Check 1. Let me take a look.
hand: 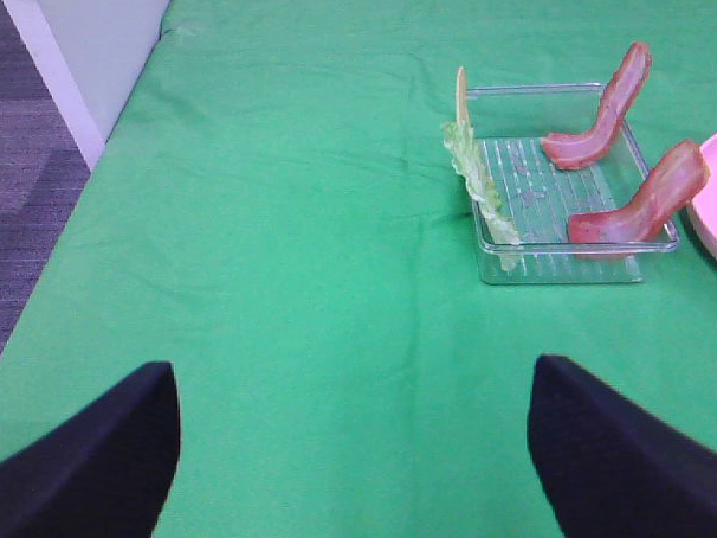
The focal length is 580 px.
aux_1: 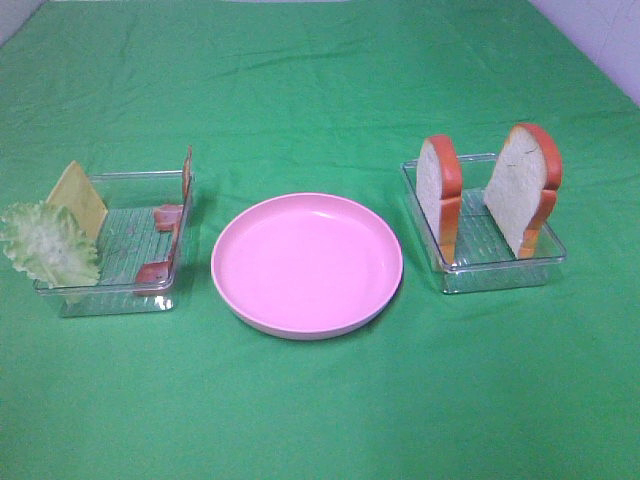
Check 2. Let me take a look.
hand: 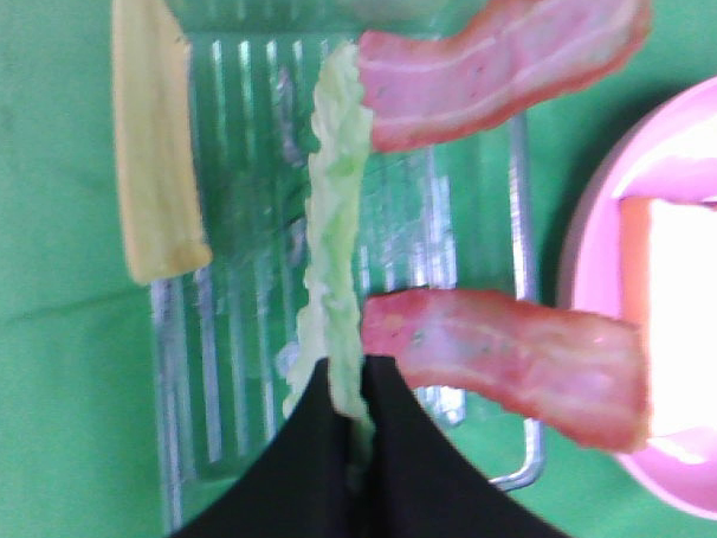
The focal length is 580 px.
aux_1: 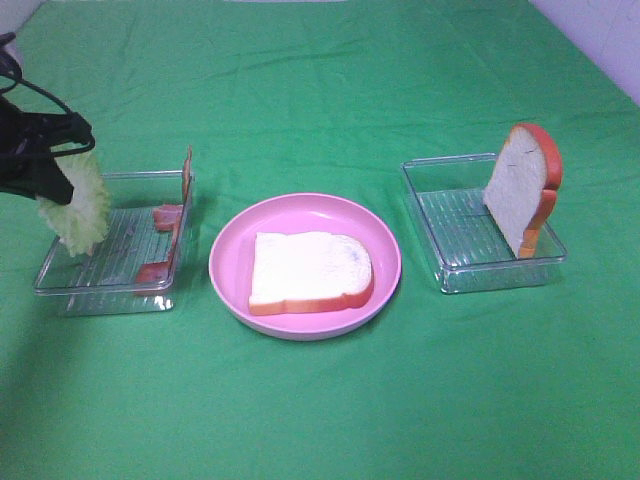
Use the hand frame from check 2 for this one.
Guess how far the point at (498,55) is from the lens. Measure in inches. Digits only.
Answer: 8.4
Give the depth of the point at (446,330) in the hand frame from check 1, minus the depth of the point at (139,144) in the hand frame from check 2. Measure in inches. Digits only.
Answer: 10.3
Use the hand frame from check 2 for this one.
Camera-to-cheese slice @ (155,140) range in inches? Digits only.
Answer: 6.9
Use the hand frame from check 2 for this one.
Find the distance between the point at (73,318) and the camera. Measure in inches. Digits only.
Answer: 8.5
